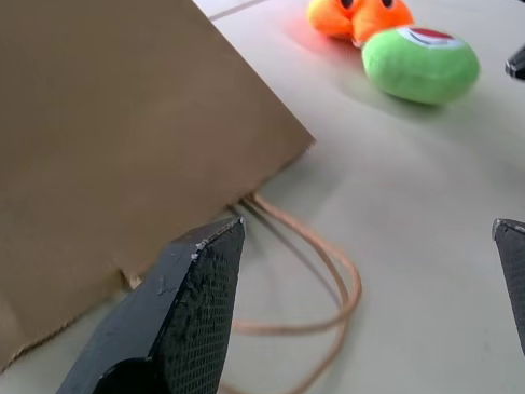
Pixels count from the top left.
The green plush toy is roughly 5.4 centimeters across.
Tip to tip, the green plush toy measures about 9.1 centimeters.
